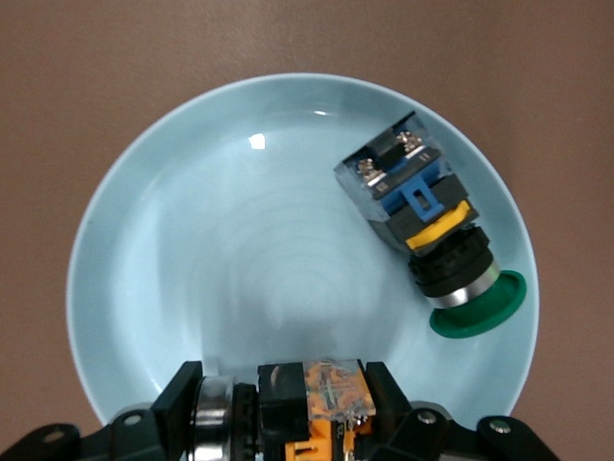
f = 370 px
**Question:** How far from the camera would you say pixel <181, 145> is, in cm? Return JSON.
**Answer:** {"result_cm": 14.8}

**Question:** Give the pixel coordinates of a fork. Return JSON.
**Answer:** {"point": null}

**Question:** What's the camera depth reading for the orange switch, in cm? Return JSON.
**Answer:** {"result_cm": 12.9}

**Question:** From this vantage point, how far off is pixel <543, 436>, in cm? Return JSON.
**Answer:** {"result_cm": 17.2}

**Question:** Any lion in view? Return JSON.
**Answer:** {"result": false}

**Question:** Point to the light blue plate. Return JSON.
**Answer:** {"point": [181, 240]}

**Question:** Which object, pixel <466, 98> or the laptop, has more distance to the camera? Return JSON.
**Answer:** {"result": null}

